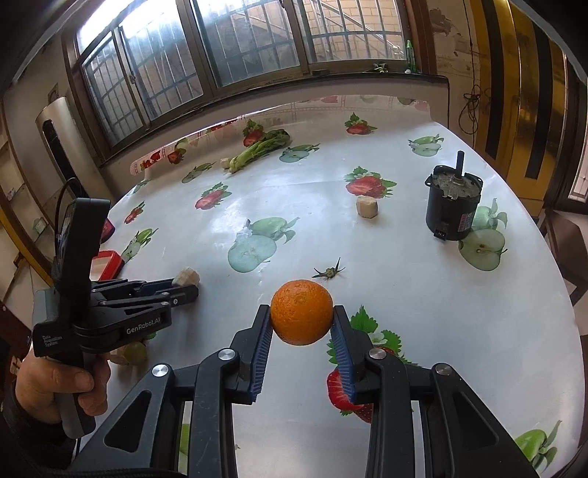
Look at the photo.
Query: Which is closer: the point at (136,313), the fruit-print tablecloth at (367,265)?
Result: point at (136,313)
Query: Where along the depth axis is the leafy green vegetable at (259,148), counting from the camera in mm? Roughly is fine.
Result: 449
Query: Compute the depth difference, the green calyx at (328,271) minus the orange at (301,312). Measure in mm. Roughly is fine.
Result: 114
